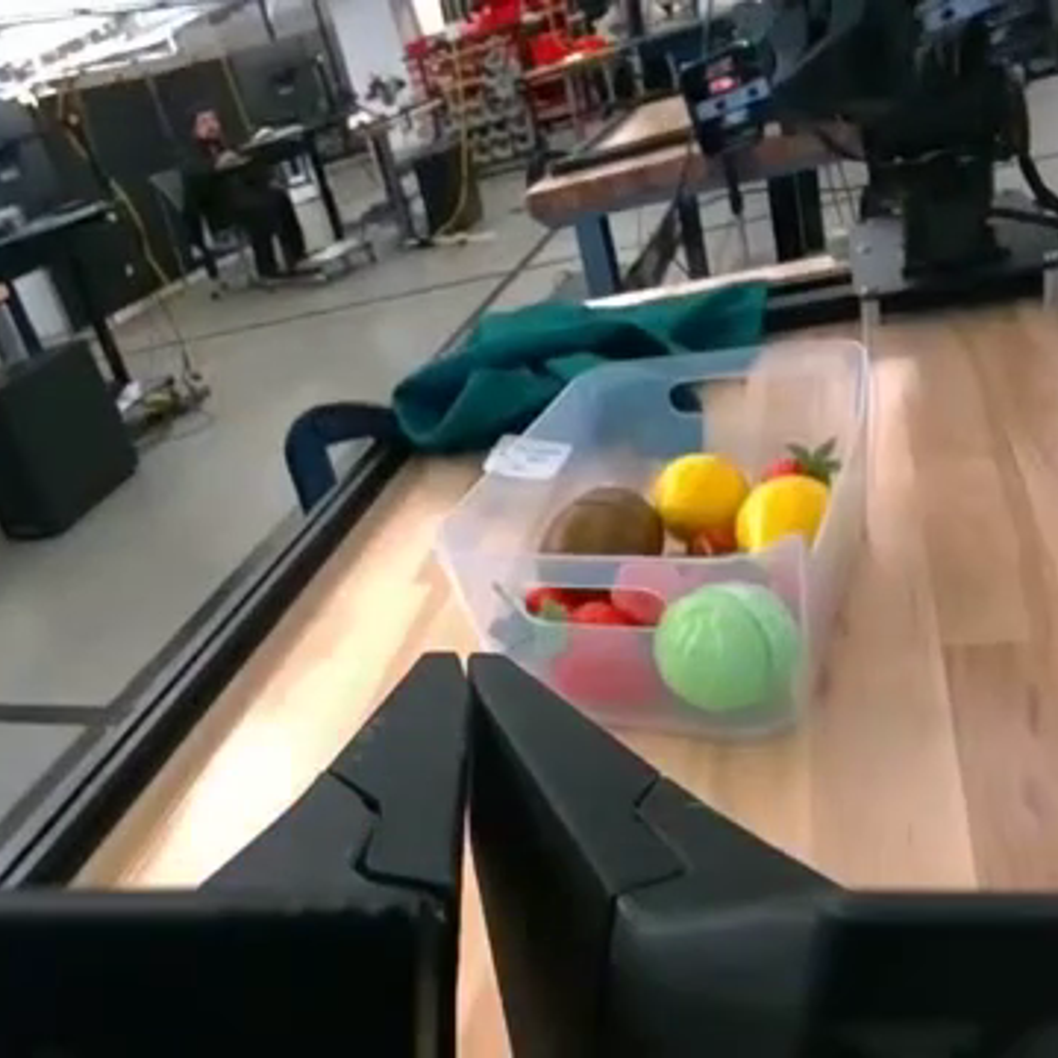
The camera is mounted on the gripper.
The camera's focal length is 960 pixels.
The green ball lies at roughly thirty-one centimetres from the camera.
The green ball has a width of five centimetres.
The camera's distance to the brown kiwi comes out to forty-one centimetres.
